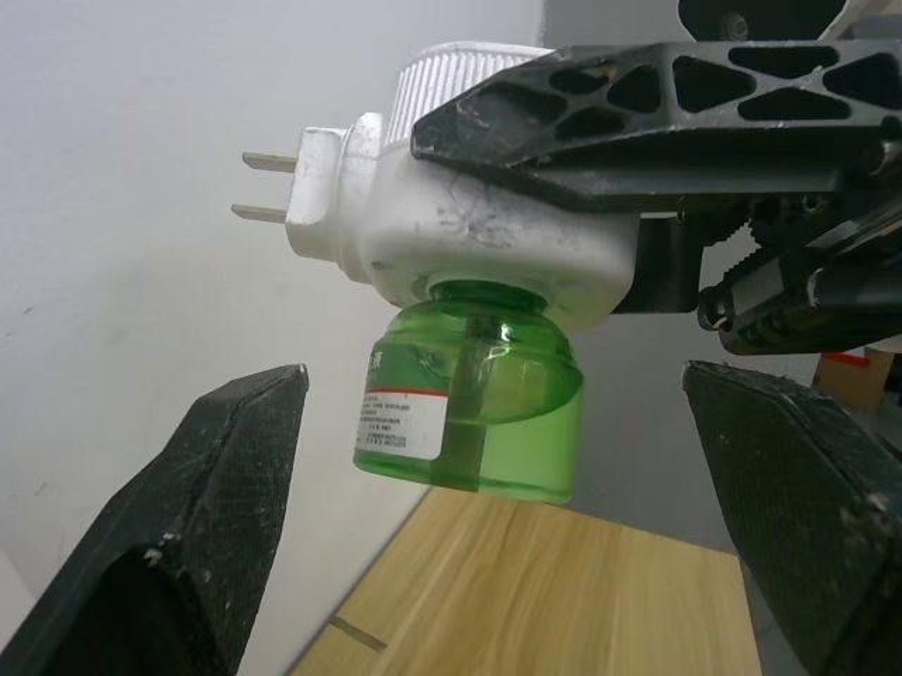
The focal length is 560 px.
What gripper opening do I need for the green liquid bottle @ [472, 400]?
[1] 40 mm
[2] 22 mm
1

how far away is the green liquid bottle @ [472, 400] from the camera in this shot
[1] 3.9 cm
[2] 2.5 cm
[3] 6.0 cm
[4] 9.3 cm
4

